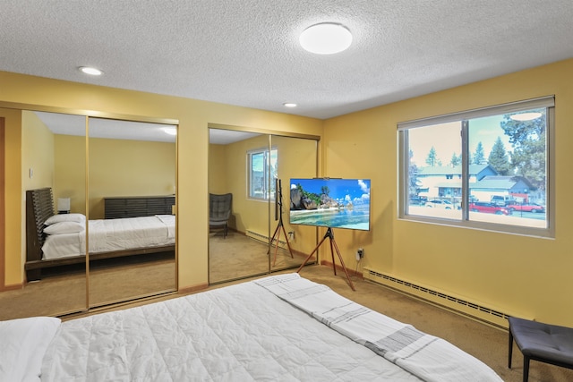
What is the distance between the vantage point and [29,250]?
2959 millimetres

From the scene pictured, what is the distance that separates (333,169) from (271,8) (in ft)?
10.6

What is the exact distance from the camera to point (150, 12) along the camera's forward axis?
5.83ft

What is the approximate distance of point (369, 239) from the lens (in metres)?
4.14

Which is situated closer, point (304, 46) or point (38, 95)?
point (304, 46)

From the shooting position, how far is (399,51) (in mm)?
2301

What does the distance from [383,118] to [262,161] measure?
71.3 inches

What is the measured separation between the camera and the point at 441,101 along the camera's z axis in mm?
3273

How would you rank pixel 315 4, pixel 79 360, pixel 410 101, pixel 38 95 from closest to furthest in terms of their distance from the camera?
pixel 79 360, pixel 315 4, pixel 38 95, pixel 410 101

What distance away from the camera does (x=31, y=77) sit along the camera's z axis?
281 centimetres

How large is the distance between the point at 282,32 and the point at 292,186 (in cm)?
251

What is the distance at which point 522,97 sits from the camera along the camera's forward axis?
8.70 ft

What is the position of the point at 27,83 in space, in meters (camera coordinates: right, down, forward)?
(-2.52, -1.04, 2.80)

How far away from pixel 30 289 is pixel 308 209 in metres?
3.27

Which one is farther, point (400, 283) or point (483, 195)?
point (400, 283)

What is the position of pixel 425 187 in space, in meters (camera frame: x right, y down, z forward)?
(1.75, -0.04, 3.61)

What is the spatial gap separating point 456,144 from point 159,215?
359 centimetres

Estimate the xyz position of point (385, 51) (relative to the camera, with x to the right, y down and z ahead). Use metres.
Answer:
(0.79, -1.12, 2.30)

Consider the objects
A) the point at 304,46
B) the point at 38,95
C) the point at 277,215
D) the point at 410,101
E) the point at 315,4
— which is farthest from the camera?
the point at 277,215

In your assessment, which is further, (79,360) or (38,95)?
(38,95)

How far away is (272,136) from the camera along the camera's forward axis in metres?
4.35

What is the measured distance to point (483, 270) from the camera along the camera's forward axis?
2951 mm

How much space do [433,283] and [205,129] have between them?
11.1ft
